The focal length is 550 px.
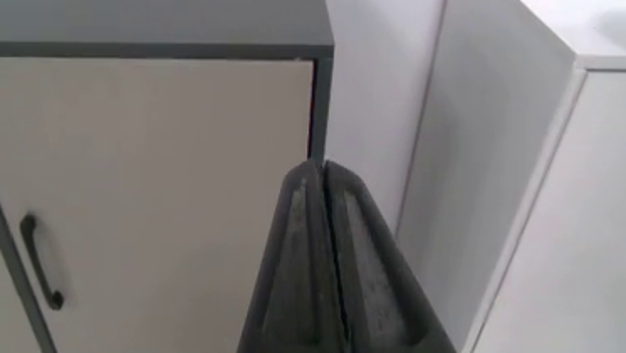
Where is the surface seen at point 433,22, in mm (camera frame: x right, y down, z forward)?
(128, -165, 624)

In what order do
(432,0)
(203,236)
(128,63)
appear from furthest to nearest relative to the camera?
(432,0), (203,236), (128,63)

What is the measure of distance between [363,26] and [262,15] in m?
0.257

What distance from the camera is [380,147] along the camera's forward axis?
71.4 cm

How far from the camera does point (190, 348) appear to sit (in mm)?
520

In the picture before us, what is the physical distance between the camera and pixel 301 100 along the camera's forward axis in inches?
14.40

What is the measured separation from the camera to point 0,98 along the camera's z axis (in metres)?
0.356

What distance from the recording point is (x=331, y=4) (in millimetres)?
606

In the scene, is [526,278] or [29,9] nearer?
[29,9]

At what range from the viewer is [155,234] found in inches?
16.89

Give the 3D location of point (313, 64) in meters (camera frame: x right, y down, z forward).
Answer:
(-0.001, -0.069, 0.353)

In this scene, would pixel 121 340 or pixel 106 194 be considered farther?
pixel 121 340

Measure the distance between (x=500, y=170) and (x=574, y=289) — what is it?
0.426ft

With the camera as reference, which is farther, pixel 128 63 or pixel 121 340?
pixel 121 340

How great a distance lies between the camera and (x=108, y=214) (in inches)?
16.35

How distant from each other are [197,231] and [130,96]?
12.1cm

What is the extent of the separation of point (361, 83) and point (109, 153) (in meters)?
0.352

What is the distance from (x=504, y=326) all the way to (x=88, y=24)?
433 millimetres

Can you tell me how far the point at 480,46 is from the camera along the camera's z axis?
51.3 centimetres

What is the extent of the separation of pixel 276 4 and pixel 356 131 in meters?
0.312

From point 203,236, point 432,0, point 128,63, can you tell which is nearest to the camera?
point 128,63

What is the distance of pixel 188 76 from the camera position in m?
0.353

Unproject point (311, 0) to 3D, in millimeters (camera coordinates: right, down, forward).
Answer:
(-3, -126, 412)
